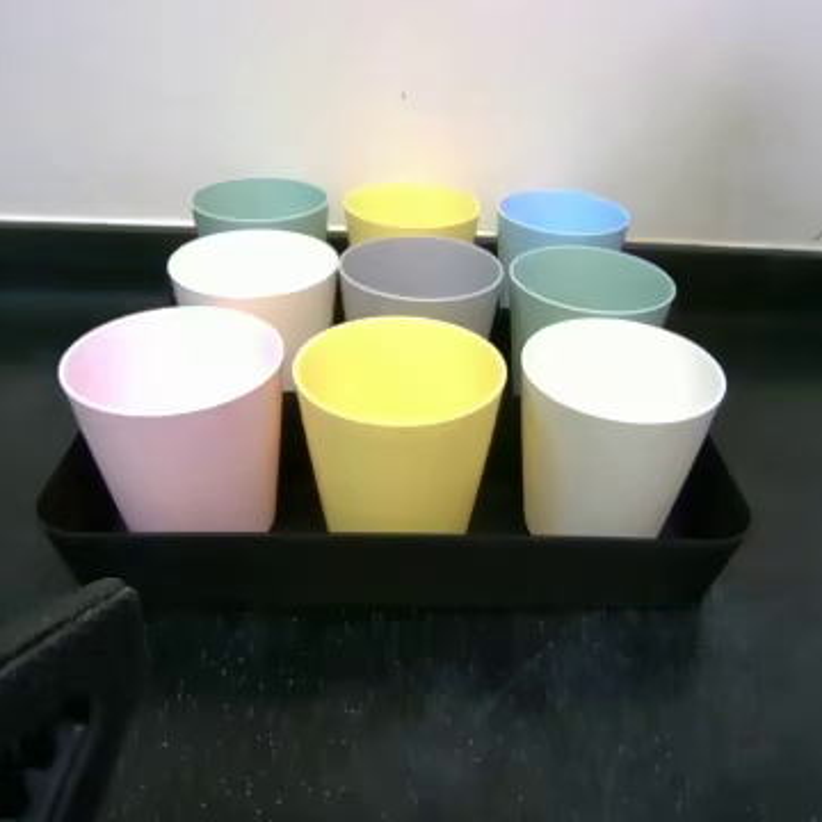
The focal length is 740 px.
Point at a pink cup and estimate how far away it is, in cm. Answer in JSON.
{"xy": [179, 416], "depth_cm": 23.8}
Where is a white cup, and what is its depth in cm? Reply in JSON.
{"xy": [622, 423], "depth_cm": 24.5}
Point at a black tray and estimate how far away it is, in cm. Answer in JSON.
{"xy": [393, 562], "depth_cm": 26.6}
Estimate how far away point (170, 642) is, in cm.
26.9
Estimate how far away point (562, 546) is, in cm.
26.4
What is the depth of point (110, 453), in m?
0.25
